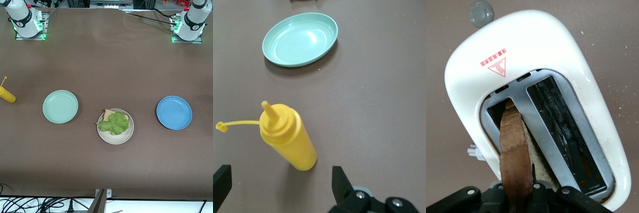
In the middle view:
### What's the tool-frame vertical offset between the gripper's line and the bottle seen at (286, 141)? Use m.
up 0.02 m

